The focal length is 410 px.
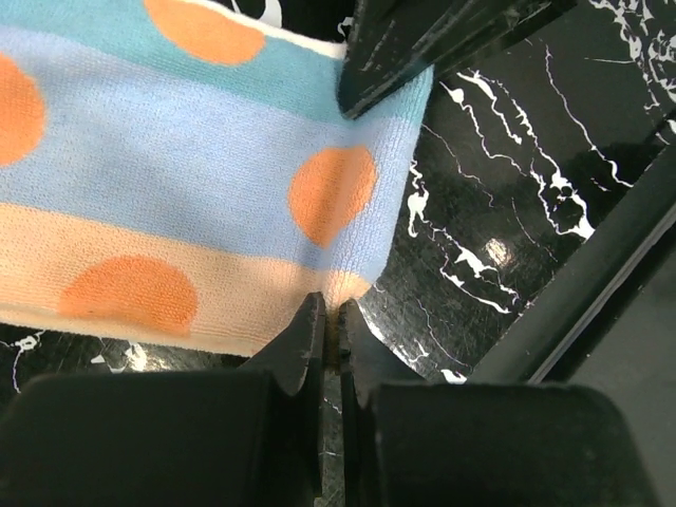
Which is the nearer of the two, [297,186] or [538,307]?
[297,186]

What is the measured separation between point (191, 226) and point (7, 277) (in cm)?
6.1

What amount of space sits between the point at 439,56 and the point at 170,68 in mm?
98

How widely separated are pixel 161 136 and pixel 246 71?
0.139 feet

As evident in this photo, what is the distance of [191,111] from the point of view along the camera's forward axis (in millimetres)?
153

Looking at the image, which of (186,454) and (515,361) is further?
(515,361)

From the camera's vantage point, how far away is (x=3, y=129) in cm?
14.0

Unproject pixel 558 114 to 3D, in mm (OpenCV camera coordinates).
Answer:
(113, -74, 211)

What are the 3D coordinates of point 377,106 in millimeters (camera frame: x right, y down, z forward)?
(15, -60, 162)

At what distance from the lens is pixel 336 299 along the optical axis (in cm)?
13.7

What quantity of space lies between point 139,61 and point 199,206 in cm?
5.7

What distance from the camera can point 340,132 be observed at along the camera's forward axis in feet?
0.552

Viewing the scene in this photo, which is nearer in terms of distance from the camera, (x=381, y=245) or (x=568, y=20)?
(x=381, y=245)

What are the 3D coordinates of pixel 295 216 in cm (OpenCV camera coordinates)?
(-1.7, -1.6, 15.9)

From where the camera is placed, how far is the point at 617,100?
0.220m

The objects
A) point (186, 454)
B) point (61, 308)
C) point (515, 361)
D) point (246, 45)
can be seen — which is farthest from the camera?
point (515, 361)

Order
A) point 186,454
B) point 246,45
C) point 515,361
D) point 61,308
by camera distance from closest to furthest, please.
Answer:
point 186,454 → point 61,308 → point 246,45 → point 515,361

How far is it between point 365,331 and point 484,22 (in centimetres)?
10.3

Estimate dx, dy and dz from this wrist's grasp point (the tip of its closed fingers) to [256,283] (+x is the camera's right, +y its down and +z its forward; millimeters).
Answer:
(-29, -10, 3)

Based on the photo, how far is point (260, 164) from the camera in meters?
0.160

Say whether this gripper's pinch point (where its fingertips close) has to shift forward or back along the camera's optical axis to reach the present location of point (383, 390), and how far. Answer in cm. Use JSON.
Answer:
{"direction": "back", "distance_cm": 11.6}

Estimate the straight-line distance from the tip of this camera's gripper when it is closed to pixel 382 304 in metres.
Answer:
0.045

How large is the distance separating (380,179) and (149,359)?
0.116 m

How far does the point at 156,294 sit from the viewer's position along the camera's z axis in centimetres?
14.6

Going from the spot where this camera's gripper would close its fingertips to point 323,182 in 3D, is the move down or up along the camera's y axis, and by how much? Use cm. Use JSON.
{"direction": "up", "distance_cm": 4.9}

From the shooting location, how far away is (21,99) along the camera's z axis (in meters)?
0.141

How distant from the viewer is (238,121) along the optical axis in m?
0.158
